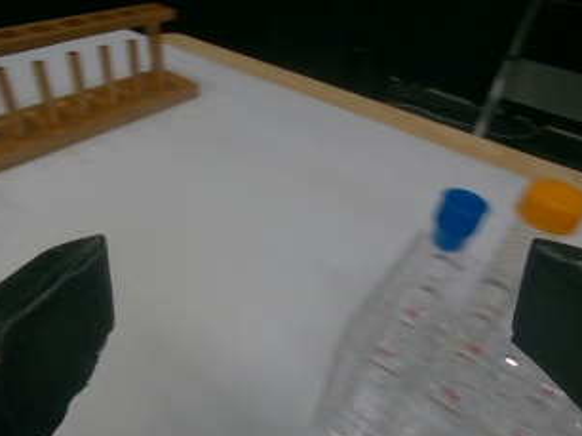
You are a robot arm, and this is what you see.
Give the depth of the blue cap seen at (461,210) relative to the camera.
140 mm
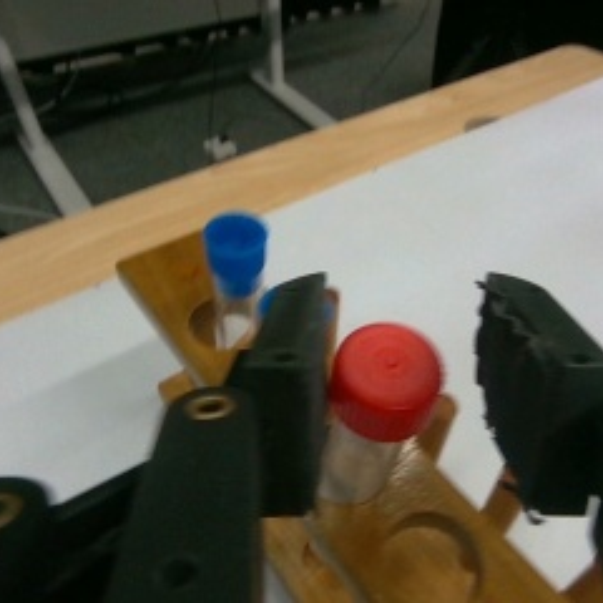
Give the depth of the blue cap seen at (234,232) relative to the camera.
141 mm
